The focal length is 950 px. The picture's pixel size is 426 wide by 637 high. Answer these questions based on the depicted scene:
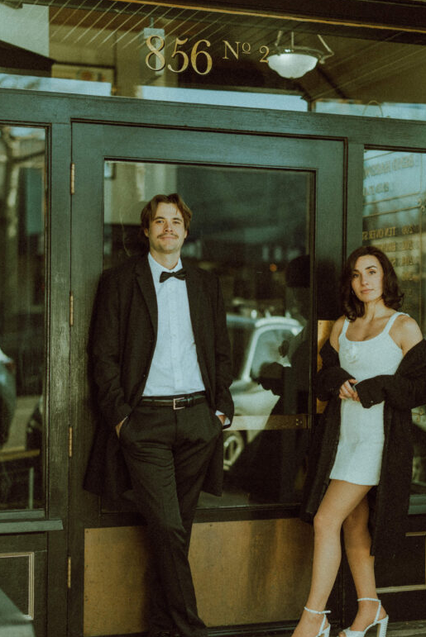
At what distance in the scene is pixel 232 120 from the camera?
4699 mm

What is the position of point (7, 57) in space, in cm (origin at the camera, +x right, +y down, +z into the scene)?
(-94, -120, 441)

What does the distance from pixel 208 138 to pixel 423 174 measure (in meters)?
1.20

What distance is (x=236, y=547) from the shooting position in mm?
4713

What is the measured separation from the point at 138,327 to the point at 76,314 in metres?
0.34

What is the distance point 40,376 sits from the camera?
14.6ft

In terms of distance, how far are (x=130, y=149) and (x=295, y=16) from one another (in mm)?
1122

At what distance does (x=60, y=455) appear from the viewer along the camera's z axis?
4.43 m

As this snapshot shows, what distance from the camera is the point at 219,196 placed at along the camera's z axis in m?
4.99

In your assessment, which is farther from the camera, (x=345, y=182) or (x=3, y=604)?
(x=345, y=182)

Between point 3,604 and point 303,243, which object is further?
point 303,243

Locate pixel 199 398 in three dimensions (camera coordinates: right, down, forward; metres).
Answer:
(-0.06, 0.37, 4.35)

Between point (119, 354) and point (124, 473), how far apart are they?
1.79 ft

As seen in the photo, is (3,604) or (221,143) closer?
(3,604)

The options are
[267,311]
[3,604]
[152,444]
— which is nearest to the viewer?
[3,604]

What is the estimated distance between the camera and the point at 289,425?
4900 mm

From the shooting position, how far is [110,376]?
4.25 m

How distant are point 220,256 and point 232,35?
1163 mm

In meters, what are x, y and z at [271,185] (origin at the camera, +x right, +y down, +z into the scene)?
(0.30, -0.68, 4.90)

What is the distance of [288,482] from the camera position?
4888 mm

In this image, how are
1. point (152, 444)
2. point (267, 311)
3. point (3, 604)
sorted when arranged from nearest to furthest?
point (3, 604)
point (152, 444)
point (267, 311)

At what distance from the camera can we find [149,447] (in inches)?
166

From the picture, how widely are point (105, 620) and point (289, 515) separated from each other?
1.05 m
